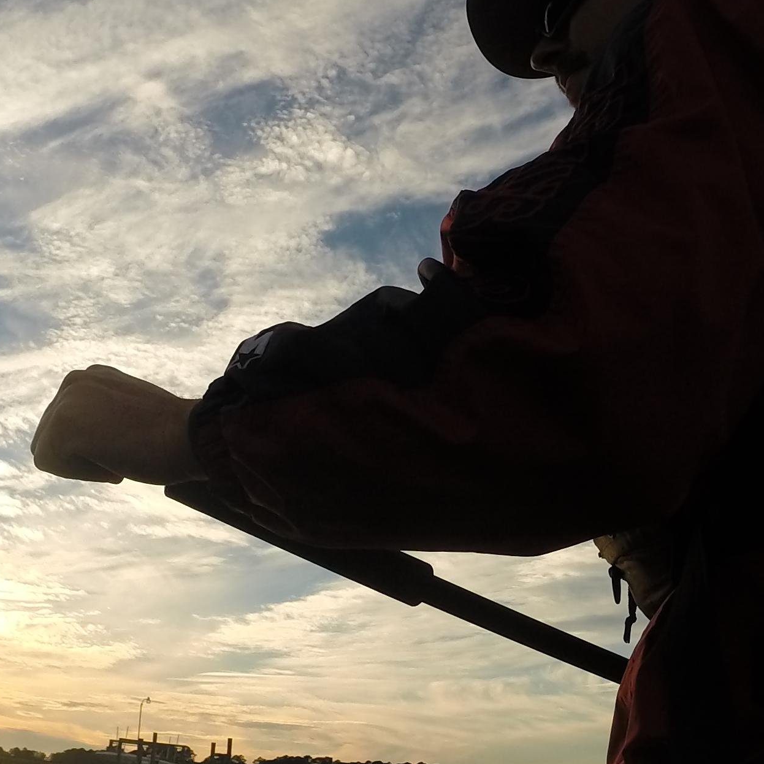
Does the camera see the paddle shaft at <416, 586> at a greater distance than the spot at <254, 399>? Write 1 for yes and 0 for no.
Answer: 1
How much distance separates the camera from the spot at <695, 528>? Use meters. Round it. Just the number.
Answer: 0.86
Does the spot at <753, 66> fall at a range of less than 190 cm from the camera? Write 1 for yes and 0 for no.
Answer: 1
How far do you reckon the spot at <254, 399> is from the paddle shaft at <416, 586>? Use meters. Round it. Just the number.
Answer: 0.41
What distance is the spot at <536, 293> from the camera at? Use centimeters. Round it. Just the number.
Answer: 79
